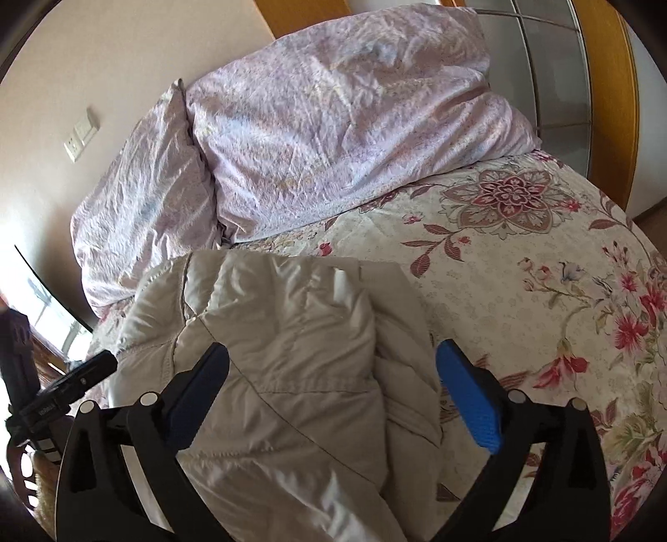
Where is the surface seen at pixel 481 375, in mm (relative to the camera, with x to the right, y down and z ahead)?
(54, 38, 76)

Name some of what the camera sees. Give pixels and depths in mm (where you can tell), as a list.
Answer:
- wall socket (79,134)
- bedspread (542,271): 185 mm

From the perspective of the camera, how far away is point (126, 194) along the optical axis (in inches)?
16.03

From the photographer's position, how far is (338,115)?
1.018 feet

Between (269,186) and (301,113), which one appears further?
(269,186)

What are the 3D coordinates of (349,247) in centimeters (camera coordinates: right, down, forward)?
(2.1, -2.9, 31.4)

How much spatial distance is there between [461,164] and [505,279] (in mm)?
217

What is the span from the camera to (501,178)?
29.5 cm

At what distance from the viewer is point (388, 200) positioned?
35.1cm

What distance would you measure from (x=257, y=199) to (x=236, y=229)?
0.267 feet

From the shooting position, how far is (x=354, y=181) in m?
0.357

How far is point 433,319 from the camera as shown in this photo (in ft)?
0.674

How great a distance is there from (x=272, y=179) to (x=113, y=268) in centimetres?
49.3

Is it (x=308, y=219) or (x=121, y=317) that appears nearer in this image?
(x=308, y=219)

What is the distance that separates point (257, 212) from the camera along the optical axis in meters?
0.407

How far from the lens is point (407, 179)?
0.337 m

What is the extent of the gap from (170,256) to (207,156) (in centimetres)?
20.5

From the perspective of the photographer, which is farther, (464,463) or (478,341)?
(478,341)
